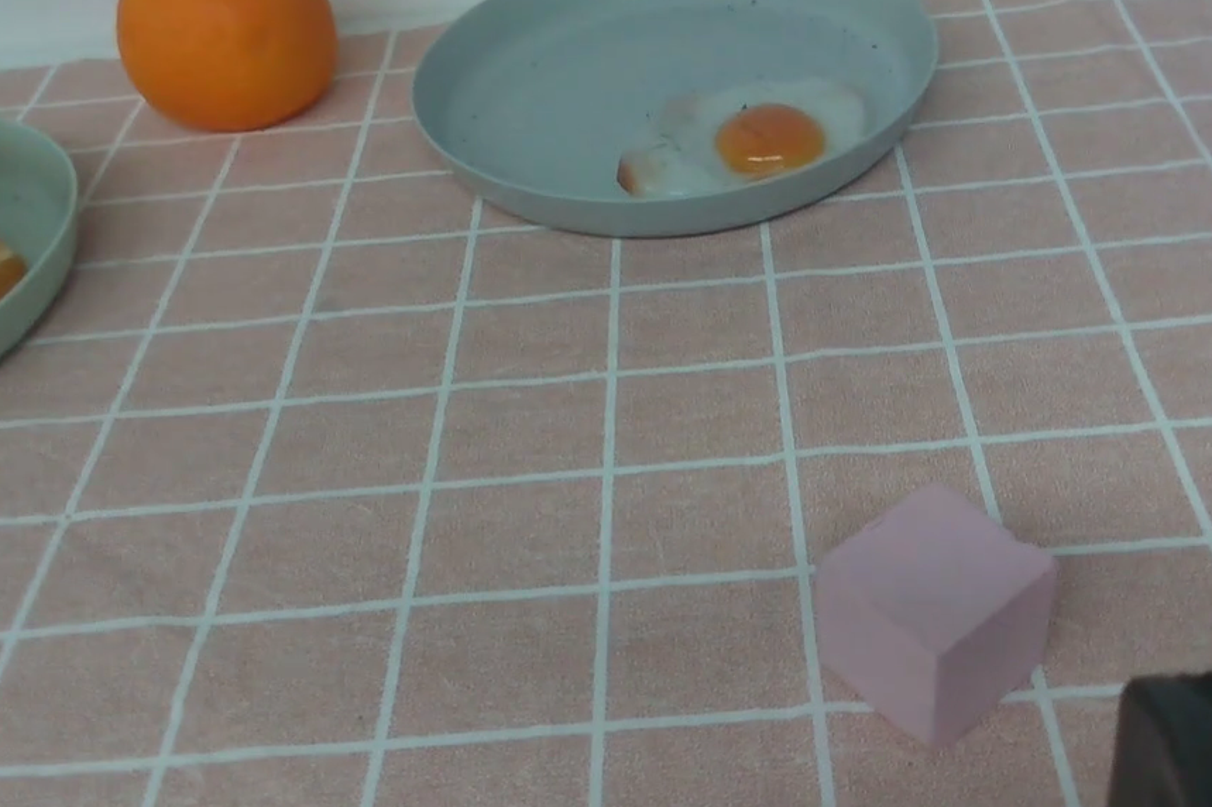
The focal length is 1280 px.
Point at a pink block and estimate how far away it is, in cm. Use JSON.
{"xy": [934, 610], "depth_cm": 23.0}
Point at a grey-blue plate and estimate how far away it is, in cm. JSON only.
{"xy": [558, 88], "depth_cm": 48.5}
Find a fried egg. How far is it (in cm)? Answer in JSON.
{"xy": [755, 140], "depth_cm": 42.4}
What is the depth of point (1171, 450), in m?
0.32
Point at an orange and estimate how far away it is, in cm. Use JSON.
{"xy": [226, 28], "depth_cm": 45.8}
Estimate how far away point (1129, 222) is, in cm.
38.6
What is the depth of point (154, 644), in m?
0.31
